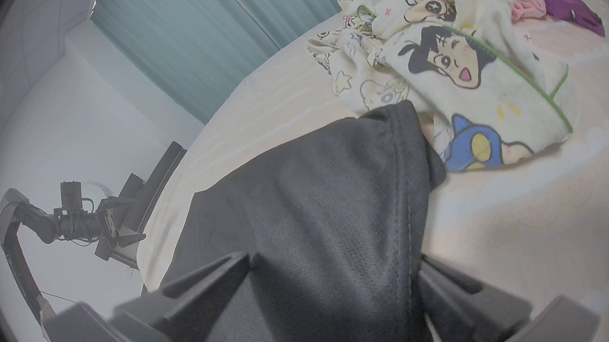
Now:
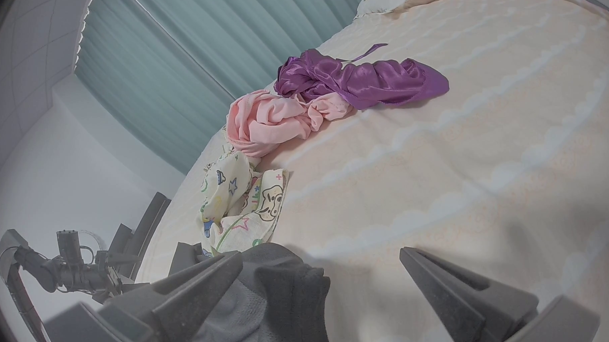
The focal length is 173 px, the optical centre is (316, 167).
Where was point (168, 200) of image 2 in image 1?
[184, 150]
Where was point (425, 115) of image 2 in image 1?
out of view
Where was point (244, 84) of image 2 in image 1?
[284, 25]
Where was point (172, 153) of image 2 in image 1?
[193, 101]
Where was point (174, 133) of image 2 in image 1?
[197, 78]
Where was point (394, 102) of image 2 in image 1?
out of view
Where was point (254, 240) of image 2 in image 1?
[574, 97]
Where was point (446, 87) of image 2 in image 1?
out of view
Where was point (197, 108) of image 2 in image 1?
[226, 49]
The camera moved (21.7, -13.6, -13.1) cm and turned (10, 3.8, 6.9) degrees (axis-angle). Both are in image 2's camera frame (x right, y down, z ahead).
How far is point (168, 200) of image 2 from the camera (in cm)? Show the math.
In image 1: (184, 150)
Lens distortion: too large to triangulate
Estimated depth ≈ 193.7 cm
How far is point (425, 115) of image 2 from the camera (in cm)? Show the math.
In image 1: out of view, so can't triangulate
Estimated depth ≈ 15.4 cm
